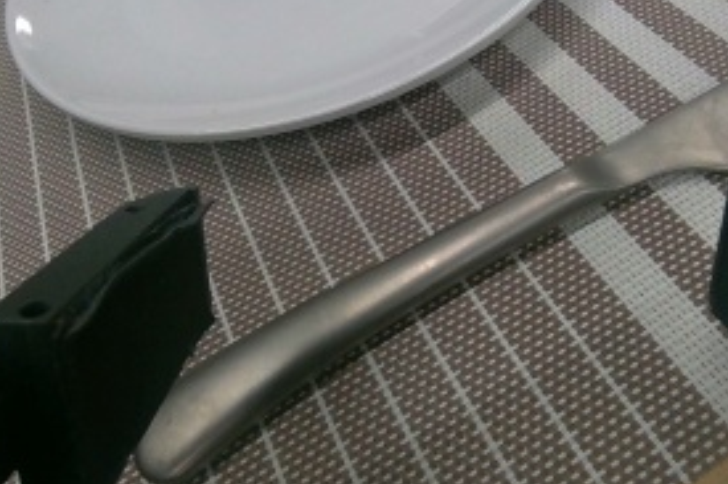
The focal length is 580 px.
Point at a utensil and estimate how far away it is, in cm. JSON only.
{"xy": [716, 133], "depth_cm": 13.1}
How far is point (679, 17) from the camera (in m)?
0.156
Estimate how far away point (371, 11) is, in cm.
17.3
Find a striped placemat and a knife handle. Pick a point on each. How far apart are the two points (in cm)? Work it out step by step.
Striped placemat: pixel (570, 382), depth ≈ 11.1 cm
Knife handle: pixel (252, 374), depth ≈ 11.8 cm
Difference in the image plane ≈ 6.3 cm
Depth difference = 11.8 - 11.1 = 0.7 cm
Total distance = sqrt(difference in the image plane^2 + depth difference^2) = sqrt(6.3^2 + 0.7^2) = 6.3 cm
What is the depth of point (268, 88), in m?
0.158
